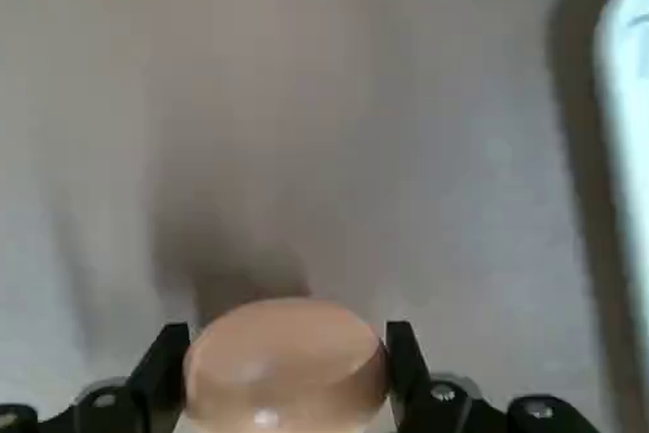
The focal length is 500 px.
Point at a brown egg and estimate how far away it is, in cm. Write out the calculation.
Location: (286, 384)
Endpoints: (186, 380), (385, 380)
Apparent span = 385 - 186 = 199 px
Physical span ≈ 5.1 cm
Distance = focal length × physical span / apparent span = 500 × 5.1 / 199 = 12.8 cm
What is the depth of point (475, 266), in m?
0.19
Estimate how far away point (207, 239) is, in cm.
16.8
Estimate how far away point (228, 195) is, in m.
0.17
